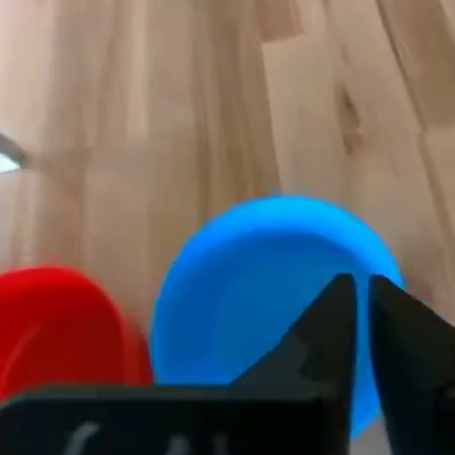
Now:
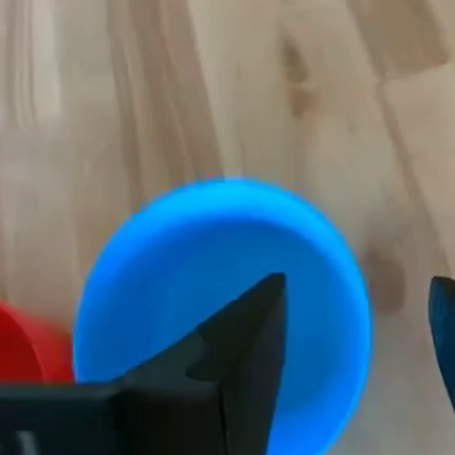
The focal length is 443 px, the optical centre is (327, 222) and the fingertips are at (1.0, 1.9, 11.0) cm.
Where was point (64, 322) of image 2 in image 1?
[134, 311]
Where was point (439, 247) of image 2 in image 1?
out of view
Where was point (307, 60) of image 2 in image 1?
[360, 111]
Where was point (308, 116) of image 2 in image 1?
[359, 155]
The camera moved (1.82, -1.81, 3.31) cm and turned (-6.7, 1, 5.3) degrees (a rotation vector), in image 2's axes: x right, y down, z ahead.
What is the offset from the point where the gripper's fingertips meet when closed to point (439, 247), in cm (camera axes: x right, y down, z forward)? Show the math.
Match in image 1: out of view, so can't triangulate
Estimated depth ≈ 19.7 cm
Right of the camera = (x − centre x) × depth ÷ focal length = (439 − 327) × 19.7 ÷ 443 = 5.0 cm
Down from the camera = (y − centre y) × depth ÷ focal length = (247 − 222) × 19.7 ÷ 443 = 1.1 cm
Offset = (right, down, depth) − fingertips = (5.0, 1.1, 19.7) − (1.0, 1.9, 11.0) = (4.0, -0.8, 8.7) cm
Between the fingers? no
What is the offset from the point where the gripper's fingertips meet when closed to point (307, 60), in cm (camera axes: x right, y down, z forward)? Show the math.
Match in image 1: (360, 111)
Lens distortion: small
Without the rotation = (360, 111) rotated by (6.7, -1, -5.3) degrees = (340, 52)
Shift in x = 340 − 307 = 33 px
Pixels from centre = 340 − 327 = 13 px
Depth = (focal length × move right − pixels from centre × move ahead) ÷ shift = (443 × 1.82 − 13 × 3.31) ÷ 33 = (806.26 − 43.03) ÷ 33 = 763.23 ÷ 33 = 23.1 cm
Right of the camera = (x − centre x) × depth ÷ focal length = (307 − 327) × 23.1 ÷ 443 = -1.0 cm
Down from the camera = (y − centre y) × depth ÷ focal length = (60 − 222) × 23.1 ÷ 443 = -8.4 cm
Offset = (right, down, depth) − fingertips = (-1.0, -8.4, 23.1) − (1.0, 1.9, 11.0) = (-2.0, -10.3, 12.1) cm
Between the fingers? no
